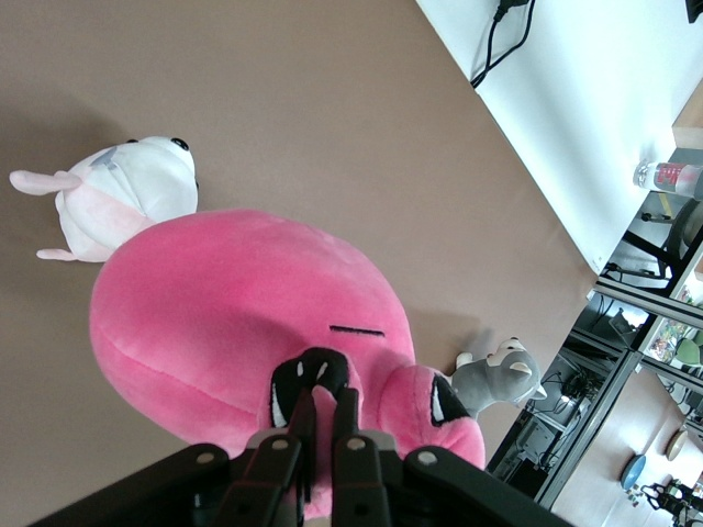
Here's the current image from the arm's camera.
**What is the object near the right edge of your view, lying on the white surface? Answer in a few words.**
A clear plastic bottle.

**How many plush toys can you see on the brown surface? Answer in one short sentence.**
I can see three plush toys.

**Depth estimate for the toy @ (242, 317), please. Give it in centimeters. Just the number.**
19.2

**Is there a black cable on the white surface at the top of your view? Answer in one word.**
Yes

